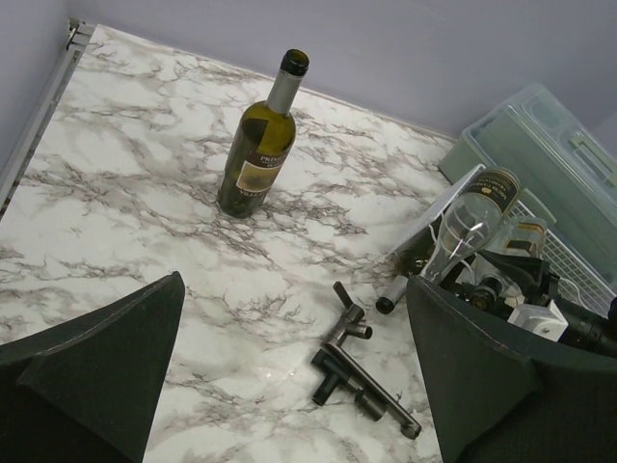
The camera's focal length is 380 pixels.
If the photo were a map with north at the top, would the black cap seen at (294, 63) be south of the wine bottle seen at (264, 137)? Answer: No
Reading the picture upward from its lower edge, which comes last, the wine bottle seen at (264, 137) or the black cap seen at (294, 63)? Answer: The black cap
